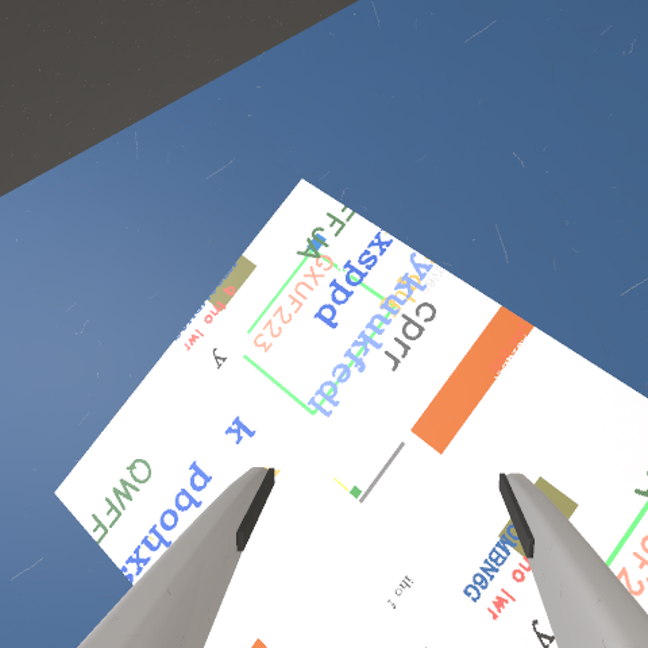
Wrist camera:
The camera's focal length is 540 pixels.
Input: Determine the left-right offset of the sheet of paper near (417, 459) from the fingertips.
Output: 1.3 centimetres to the right.
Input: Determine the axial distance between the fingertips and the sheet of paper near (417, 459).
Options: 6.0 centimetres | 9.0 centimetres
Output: 9.0 centimetres
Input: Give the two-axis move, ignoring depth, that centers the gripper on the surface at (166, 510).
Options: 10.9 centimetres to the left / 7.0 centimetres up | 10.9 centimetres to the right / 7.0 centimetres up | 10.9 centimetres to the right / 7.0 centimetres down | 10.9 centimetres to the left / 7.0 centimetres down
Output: 10.9 centimetres to the left / 7.0 centimetres down
